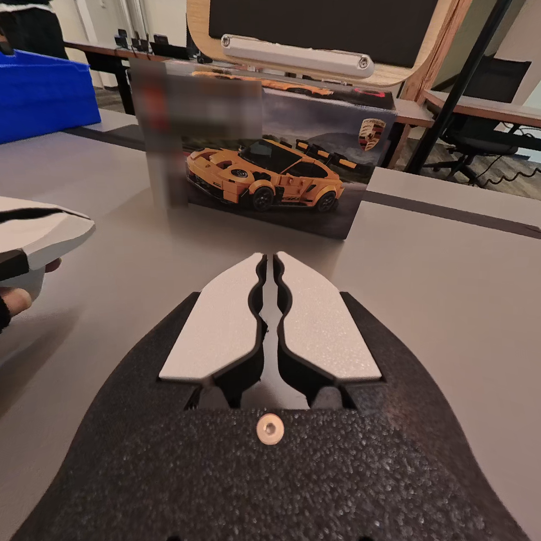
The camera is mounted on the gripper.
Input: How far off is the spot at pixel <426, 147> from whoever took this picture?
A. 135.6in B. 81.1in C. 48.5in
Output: C.
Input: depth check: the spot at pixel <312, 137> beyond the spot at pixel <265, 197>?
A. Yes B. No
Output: B.
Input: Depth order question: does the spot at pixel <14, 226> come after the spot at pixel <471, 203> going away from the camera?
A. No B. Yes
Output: A.
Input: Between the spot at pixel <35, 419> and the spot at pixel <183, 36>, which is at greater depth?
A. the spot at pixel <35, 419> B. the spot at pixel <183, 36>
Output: B.
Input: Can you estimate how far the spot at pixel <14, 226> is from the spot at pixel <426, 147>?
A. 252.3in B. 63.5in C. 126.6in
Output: B.
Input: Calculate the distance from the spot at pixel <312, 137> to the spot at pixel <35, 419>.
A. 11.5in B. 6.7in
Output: A.
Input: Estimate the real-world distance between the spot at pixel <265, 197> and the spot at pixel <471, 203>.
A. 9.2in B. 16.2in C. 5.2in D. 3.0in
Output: B.
